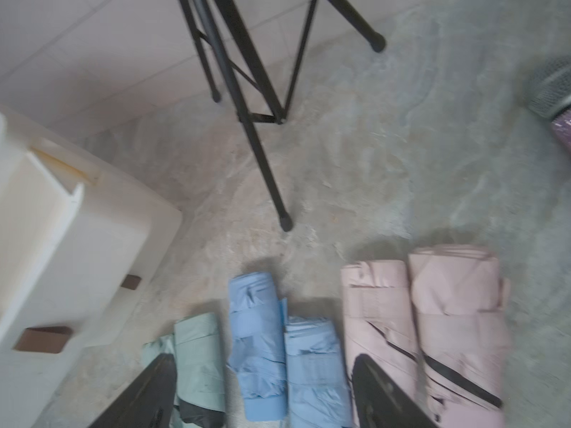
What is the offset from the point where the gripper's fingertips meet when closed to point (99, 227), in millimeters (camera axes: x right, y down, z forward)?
(-160, -44, 109)

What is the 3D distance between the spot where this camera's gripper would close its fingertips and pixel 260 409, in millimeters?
249

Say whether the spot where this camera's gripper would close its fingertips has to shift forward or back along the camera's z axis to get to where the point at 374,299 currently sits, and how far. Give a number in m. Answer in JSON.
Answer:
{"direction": "forward", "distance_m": 0.173}

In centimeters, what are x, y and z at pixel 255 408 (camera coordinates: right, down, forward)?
(-3.7, 22.2, 28.0)

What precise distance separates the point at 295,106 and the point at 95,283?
376mm

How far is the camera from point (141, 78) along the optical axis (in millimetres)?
478

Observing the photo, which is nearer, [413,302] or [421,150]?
[413,302]

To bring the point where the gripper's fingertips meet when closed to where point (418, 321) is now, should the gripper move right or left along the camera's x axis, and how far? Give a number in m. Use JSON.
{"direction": "right", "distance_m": 0.150}

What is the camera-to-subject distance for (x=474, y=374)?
0.767 ft

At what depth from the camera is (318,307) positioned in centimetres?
31.6

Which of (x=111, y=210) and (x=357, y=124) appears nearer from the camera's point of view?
(x=111, y=210)

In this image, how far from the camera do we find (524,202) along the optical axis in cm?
28.2

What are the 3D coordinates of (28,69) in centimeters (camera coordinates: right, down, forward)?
(-50.1, -26.4, 43.0)

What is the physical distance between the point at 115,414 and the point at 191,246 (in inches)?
14.85

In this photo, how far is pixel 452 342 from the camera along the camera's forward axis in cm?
24.3

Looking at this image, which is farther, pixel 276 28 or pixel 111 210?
pixel 276 28

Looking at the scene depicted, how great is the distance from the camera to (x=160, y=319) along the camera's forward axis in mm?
388

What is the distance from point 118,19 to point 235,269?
42.7 centimetres

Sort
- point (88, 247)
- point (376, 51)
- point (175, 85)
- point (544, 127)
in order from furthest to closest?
point (175, 85)
point (376, 51)
point (544, 127)
point (88, 247)

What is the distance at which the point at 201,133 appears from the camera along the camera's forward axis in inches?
19.20

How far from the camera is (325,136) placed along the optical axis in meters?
0.390

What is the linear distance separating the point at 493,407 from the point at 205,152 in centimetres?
50.3

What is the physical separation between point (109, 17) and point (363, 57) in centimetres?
41.6

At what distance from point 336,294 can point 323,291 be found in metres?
0.016

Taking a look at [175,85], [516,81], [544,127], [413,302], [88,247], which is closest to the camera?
[88,247]

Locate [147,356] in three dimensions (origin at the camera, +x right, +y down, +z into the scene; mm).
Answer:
(-205, 197, 327)

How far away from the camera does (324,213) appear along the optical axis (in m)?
0.351
